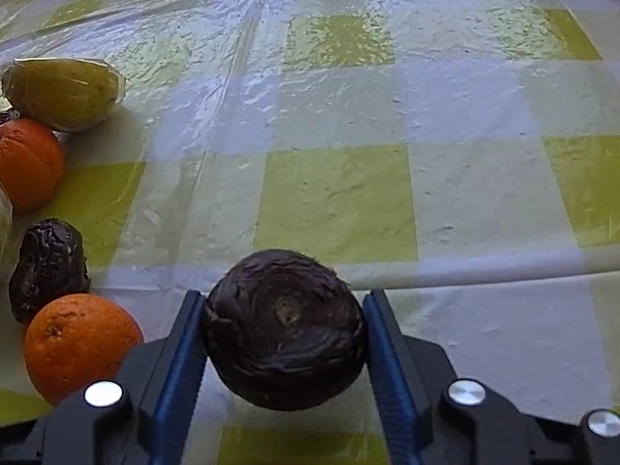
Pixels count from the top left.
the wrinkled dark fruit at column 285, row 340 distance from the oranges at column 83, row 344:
6 centimetres
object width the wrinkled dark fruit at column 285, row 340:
4 centimetres
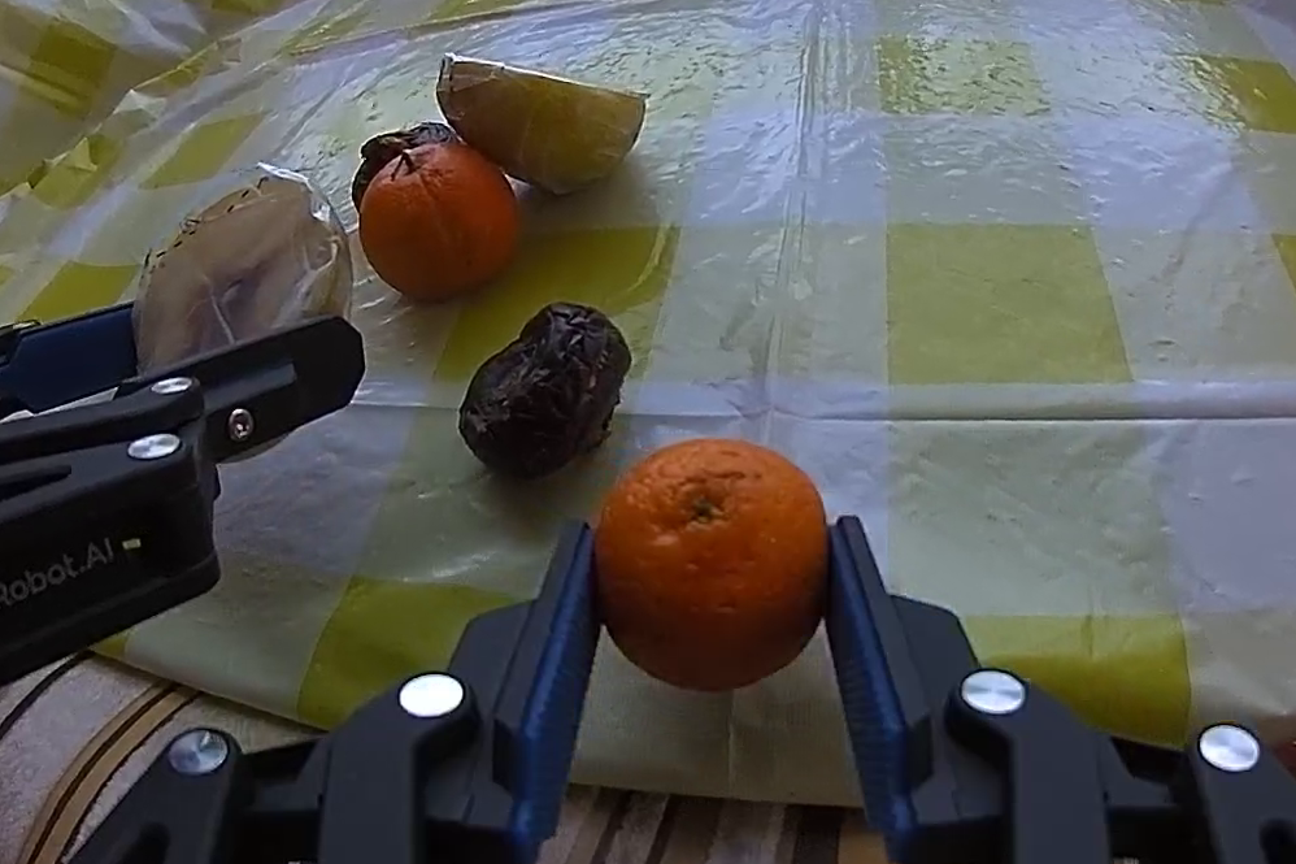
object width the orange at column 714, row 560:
3 centimetres
